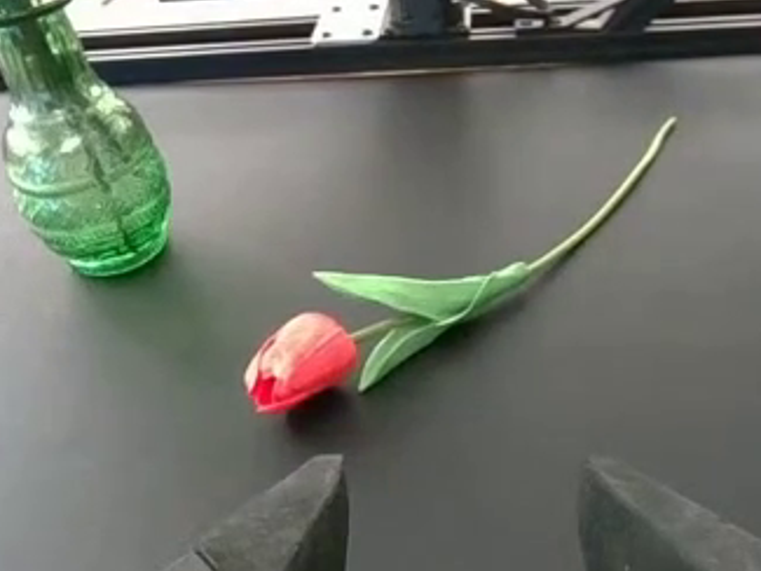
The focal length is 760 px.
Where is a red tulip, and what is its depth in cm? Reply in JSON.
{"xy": [300, 366], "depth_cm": 29.4}
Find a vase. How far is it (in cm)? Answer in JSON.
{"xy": [83, 160], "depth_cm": 35.8}
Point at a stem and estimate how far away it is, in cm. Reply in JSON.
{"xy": [572, 242], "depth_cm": 37.4}
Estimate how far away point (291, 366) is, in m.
0.293
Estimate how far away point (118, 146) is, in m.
0.365
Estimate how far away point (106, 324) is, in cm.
36.6
